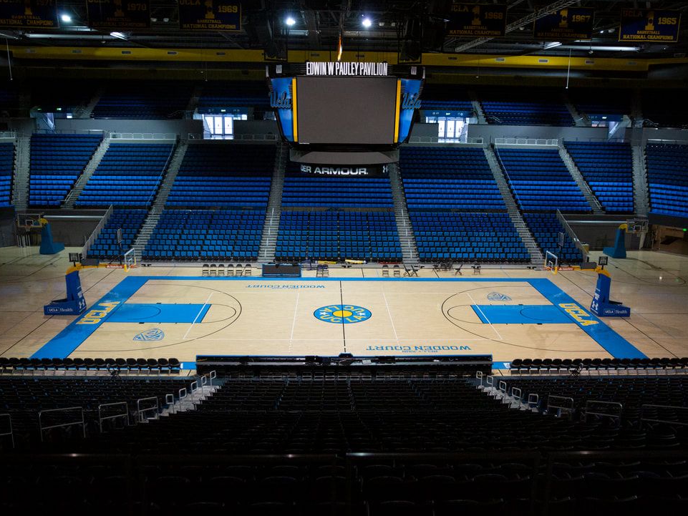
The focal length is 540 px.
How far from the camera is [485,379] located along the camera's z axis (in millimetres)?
15628

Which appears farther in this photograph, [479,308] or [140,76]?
[140,76]

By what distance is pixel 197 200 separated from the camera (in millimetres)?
33918

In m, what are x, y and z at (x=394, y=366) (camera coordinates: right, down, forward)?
(1.50, 3.21, 15.80)

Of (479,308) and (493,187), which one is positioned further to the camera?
(493,187)

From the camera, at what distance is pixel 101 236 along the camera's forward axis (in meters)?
30.7

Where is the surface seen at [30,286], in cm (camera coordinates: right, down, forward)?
(-1427, 130, 2476)

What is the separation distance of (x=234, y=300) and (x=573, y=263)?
18.8 m

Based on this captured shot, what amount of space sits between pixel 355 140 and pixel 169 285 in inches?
523

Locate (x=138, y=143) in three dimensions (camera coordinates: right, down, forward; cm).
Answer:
(-1457, -813, 3841)

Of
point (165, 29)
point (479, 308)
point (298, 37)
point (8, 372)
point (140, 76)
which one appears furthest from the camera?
point (140, 76)

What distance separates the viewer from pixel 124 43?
38079 millimetres

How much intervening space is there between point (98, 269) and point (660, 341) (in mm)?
26257

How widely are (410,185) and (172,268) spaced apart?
16036mm

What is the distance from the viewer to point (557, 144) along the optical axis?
39.4m

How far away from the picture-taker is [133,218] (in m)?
32.4

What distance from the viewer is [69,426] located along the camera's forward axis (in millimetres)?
9548

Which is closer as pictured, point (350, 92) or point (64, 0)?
point (350, 92)

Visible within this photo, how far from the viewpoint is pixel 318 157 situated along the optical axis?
17255 millimetres

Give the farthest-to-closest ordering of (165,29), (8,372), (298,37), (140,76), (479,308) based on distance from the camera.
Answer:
(140,76) → (298,37) → (165,29) → (479,308) → (8,372)

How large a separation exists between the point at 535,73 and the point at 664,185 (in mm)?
13372

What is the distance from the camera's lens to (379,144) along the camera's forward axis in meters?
17.2

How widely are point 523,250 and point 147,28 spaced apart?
21.9 metres
